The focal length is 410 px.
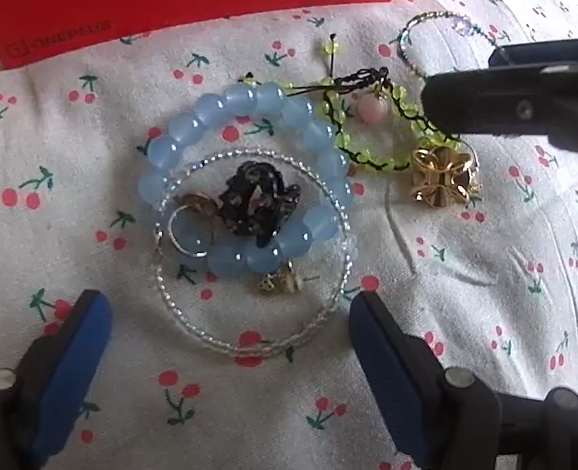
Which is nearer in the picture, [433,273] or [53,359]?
[53,359]

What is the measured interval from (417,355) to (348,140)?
0.083 metres

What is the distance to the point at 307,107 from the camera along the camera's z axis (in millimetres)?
141

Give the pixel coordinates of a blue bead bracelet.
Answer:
[244,182]

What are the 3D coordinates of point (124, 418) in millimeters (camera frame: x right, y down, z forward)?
(-45, 54, 100)

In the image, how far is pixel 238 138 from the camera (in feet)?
0.433

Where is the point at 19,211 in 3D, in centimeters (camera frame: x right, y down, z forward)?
(-8.4, -0.6, 10.7)

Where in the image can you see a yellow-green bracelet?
(369, 136)

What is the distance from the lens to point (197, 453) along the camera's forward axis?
0.336 ft

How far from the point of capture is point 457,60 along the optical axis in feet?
0.549

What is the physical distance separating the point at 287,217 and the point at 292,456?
74 mm

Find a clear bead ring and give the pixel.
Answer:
(255, 333)

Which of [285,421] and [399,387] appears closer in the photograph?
[399,387]

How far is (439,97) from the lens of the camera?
0.107 m

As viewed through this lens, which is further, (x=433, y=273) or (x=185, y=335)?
(x=433, y=273)

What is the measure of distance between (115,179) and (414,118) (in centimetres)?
11.3

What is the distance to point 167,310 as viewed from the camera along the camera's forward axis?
114mm

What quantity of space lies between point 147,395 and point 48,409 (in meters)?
0.041

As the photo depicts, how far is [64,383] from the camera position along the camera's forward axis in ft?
0.247

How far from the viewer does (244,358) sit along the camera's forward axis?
115mm
